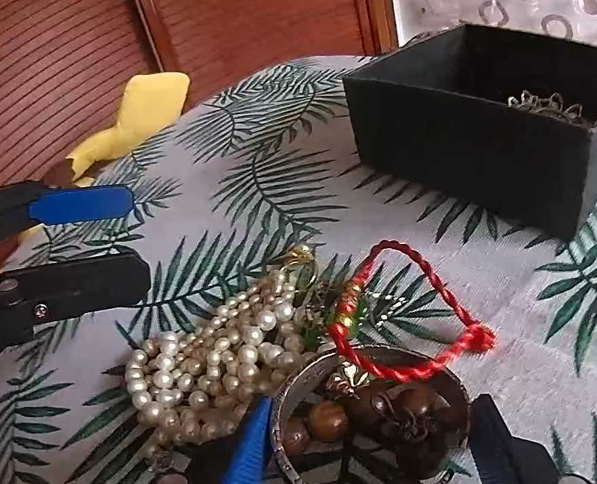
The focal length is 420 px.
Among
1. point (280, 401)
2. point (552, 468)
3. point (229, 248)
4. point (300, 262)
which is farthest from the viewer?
point (229, 248)

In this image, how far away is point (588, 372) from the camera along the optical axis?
4.30 inches

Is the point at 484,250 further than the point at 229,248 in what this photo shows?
No

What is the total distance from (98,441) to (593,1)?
2135 mm

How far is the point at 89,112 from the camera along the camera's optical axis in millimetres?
799

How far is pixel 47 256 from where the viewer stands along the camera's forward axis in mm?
296

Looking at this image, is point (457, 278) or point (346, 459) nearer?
point (346, 459)

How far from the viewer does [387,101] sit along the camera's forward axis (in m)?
0.188

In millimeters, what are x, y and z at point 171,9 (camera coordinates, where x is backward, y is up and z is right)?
(-812, 529, -306)

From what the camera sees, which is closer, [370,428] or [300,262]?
[370,428]

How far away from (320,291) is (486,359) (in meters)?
0.073

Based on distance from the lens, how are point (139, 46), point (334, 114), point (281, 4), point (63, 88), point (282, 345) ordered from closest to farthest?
point (282, 345) → point (334, 114) → point (63, 88) → point (139, 46) → point (281, 4)

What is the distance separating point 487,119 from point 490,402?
0.365 feet

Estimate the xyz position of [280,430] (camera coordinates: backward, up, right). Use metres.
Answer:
(-0.107, -0.052, -0.006)

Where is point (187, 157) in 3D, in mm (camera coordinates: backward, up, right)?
(-333, 71, -93)

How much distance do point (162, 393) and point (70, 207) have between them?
117mm

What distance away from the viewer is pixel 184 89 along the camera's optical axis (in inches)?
26.01

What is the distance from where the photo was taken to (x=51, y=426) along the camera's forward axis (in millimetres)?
165

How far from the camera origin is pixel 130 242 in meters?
0.260

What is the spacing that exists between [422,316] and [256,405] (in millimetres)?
74

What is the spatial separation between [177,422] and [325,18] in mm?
1253

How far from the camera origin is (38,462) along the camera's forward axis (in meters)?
0.152

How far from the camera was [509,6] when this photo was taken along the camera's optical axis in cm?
162.0
